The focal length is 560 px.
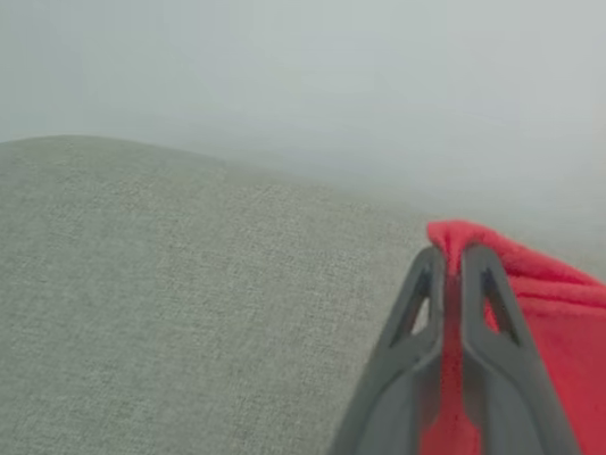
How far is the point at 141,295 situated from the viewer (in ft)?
0.85

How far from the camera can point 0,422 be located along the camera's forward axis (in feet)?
0.71

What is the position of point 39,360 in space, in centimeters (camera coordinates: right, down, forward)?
(-9.6, 4.9, 23.6)

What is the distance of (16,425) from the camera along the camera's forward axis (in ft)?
0.71

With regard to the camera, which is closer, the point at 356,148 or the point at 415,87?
the point at 415,87

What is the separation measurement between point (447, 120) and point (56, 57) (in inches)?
13.28

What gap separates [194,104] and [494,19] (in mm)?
268

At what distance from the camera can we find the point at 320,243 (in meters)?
0.29

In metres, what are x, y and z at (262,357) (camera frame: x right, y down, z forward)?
(-0.015, 0.052, 0.235)

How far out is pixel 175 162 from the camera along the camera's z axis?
0.34 m

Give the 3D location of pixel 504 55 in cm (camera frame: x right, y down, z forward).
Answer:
(15.5, -13.6, 41.1)

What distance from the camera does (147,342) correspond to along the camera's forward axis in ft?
0.79

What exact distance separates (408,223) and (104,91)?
0.34 m

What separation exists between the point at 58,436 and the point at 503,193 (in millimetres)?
395

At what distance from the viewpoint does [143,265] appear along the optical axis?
273mm

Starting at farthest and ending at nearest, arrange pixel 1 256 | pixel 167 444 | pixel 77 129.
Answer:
pixel 77 129
pixel 1 256
pixel 167 444

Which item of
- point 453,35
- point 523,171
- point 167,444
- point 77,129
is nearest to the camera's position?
point 167,444

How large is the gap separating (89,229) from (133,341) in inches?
2.98

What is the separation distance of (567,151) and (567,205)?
0.06 metres

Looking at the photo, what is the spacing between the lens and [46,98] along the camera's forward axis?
22.00 inches

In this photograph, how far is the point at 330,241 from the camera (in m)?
0.29

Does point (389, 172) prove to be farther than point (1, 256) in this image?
Yes

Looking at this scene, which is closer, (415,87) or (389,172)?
(415,87)
